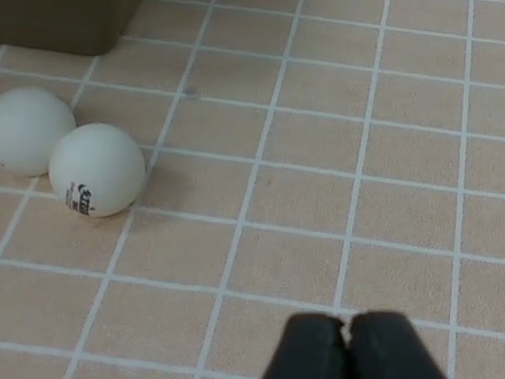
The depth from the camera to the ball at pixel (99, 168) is 17 in.
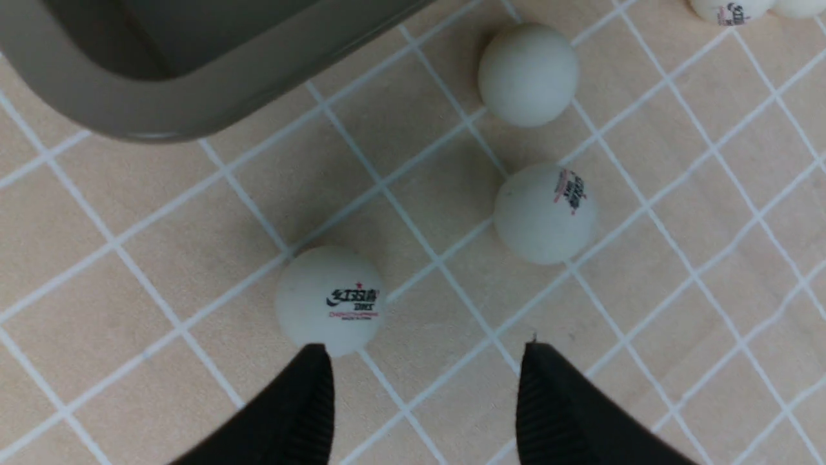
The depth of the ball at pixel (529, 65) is 8 in.
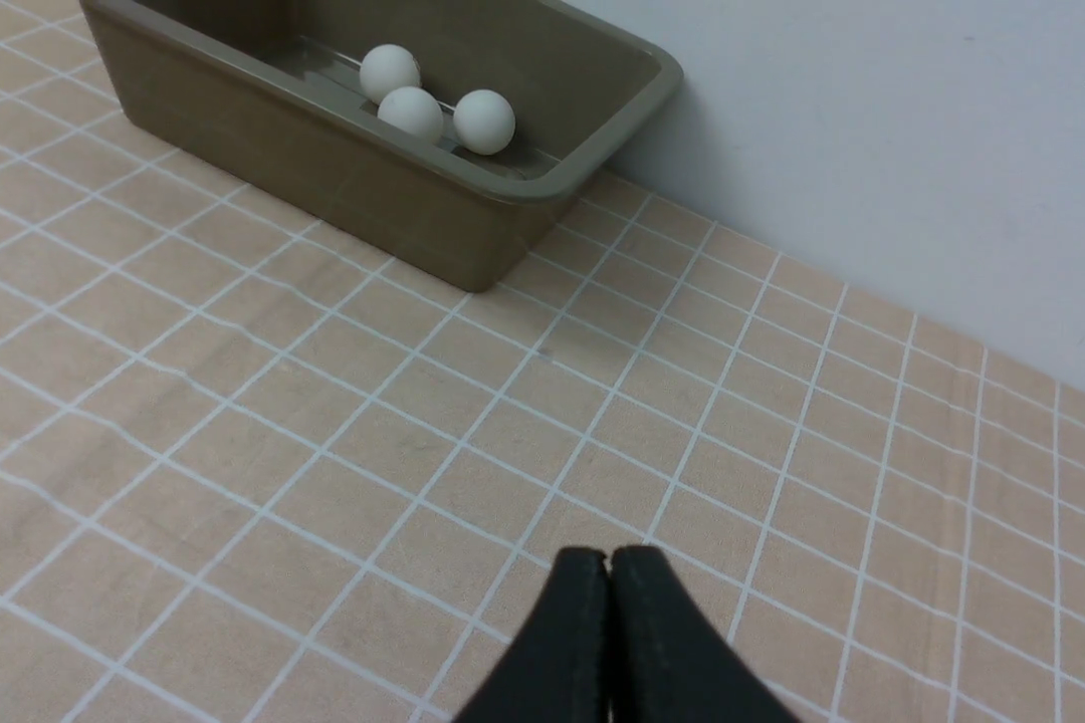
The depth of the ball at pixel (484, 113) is 22 in.
